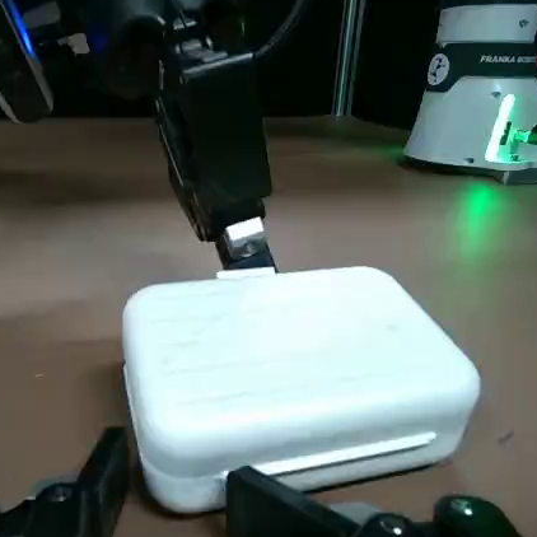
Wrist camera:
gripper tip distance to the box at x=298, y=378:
2 inches
